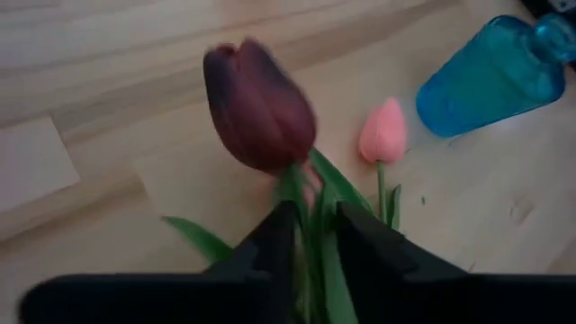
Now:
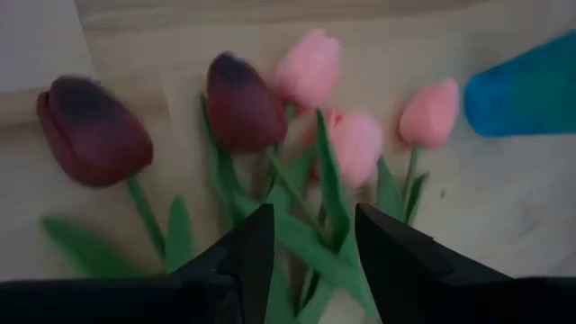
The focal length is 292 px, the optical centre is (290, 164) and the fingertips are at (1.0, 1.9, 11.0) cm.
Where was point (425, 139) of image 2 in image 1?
[384, 156]
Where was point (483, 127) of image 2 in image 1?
[444, 128]
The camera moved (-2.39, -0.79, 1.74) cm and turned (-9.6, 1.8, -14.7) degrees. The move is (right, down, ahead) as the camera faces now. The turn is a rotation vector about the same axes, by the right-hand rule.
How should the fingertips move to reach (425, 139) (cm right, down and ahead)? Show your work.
In image 1: (384, 156)
Lens distortion: small
Without the rotation = (384, 156) rotated by (9.6, -1.8, 14.7) degrees = (380, 130)
Shift in x = 380 - 425 = -45 px
Pixels from centre = 380 - 290 = 90 px
Depth = (focal length × move right - pixels from centre × move ahead) / shift = (292 × (-2.39) - 90 × 1.74) / (-45) = (-697.88 - 156.6) / (-45) = -854.48 / (-45) = 19.0 cm
Right of the camera = (x - centre x) × depth / focal length = (425 - 290) × 19.0 / 292 = 8.8 cm
Down from the camera = (y - centre y) × depth / focal length = (139 - 164) × 19.0 / 292 = -1.6 cm
Offset = (right, down, depth) - fingertips = (8.8, -1.6, 19.0) - (1.0, 1.9, 11.0) = (7.8, -3.5, 8.0) cm
Between the fingers? no
